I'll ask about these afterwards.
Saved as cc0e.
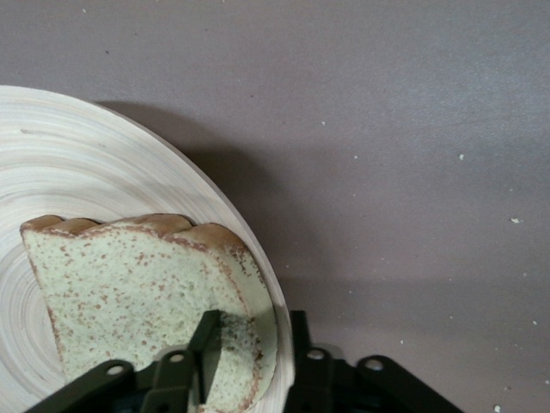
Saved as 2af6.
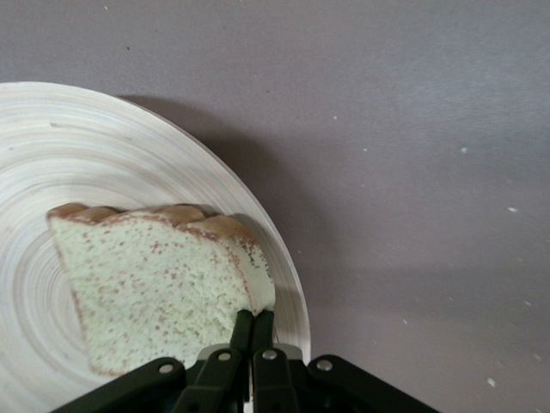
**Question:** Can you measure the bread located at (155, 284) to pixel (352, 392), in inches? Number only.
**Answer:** 5.0

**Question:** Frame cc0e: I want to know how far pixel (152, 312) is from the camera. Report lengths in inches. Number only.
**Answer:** 6.8

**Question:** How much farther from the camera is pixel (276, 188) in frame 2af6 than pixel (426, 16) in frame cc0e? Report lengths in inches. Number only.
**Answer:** 1.7

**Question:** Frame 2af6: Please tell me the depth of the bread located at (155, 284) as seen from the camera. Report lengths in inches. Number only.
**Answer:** 7.3

